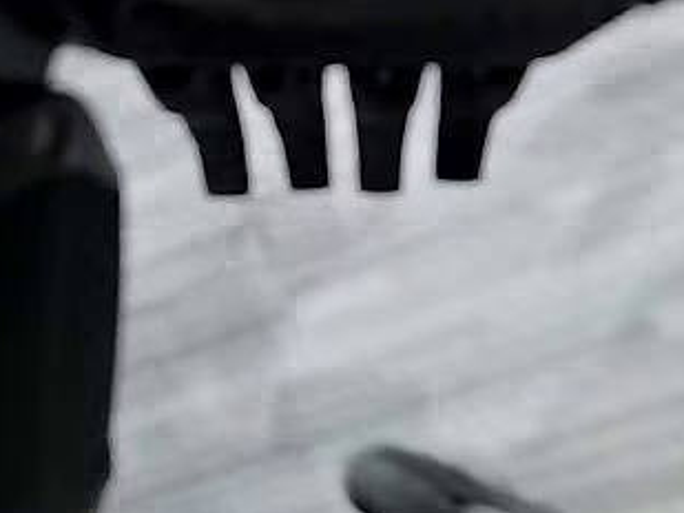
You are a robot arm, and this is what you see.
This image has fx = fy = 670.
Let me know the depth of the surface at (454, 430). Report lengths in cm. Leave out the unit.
61.1
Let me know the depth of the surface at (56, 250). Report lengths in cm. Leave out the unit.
7.6
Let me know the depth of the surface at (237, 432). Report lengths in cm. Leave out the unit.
66.2
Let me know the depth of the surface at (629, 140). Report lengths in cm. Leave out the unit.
57.8
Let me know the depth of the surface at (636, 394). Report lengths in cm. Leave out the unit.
57.7
